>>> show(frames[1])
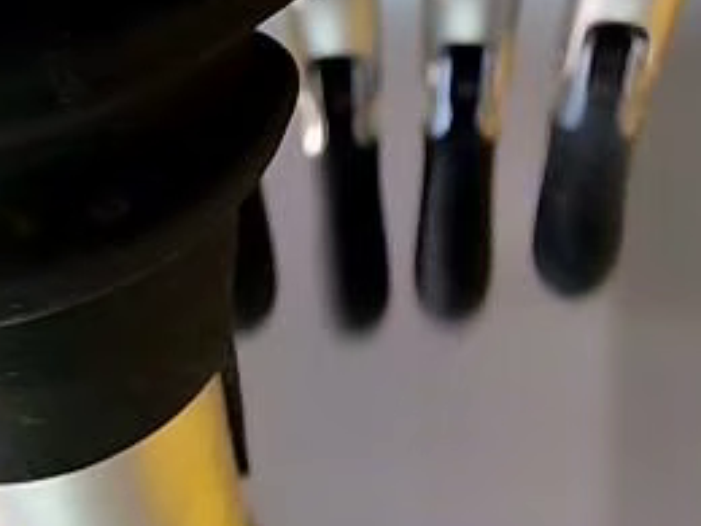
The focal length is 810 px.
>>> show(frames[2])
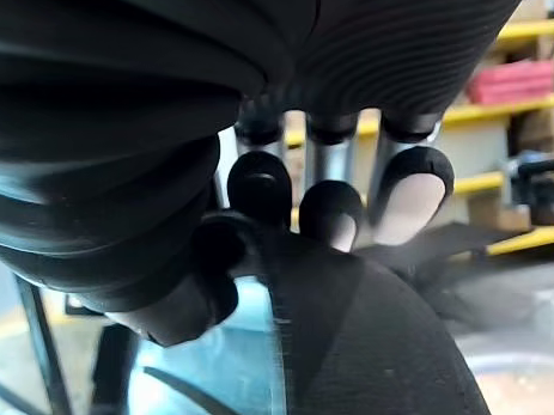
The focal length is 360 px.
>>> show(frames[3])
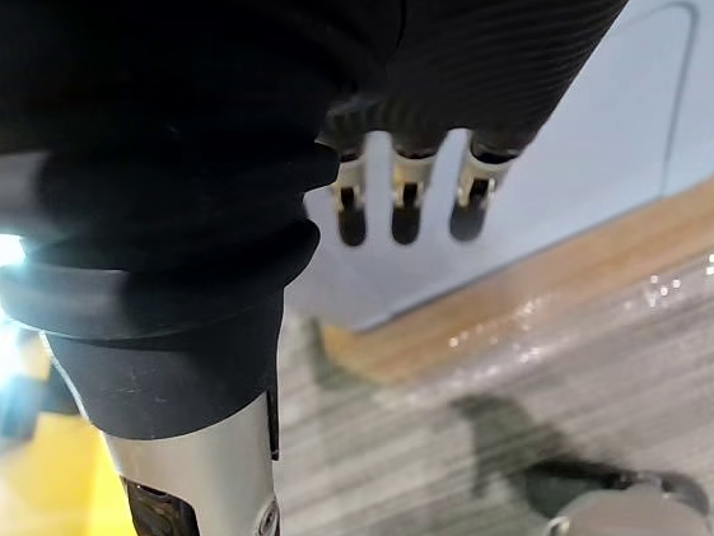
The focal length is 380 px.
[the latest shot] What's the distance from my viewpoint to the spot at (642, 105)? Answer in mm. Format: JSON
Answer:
{"result_mm": 238}
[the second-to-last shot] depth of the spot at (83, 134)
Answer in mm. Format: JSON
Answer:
{"result_mm": 44}
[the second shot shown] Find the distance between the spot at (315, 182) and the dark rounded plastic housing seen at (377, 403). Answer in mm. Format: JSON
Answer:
{"result_mm": 84}
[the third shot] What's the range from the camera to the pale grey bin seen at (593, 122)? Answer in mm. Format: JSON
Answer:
{"result_mm": 241}
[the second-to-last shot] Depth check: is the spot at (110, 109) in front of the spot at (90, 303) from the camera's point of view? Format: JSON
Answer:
{"result": true}
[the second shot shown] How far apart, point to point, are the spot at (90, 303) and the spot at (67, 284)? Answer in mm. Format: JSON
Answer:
{"result_mm": 8}
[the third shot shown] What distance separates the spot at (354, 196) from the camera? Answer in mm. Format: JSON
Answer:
{"result_mm": 140}
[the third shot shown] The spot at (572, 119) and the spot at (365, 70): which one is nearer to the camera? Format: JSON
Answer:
{"result": "spot at (365, 70)"}
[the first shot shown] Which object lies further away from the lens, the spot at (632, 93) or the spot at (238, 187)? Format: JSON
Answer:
{"result": "spot at (632, 93)"}
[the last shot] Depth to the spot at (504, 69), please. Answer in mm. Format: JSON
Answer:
{"result_mm": 68}
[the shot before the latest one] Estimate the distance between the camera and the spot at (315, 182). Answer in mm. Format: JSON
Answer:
{"result_mm": 127}
